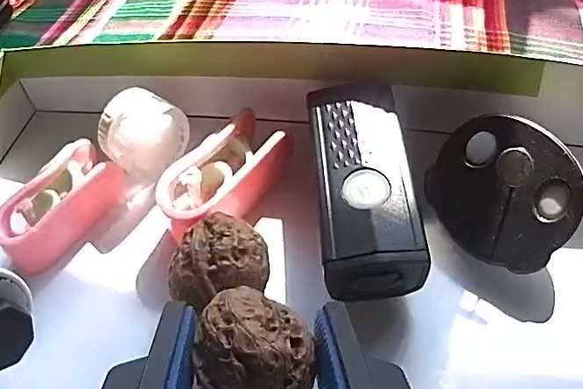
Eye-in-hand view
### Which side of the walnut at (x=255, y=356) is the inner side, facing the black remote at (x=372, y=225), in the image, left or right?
Right

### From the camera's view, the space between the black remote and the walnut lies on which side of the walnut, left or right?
Right

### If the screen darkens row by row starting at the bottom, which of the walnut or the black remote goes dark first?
The walnut

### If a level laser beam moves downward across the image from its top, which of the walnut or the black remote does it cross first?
The black remote

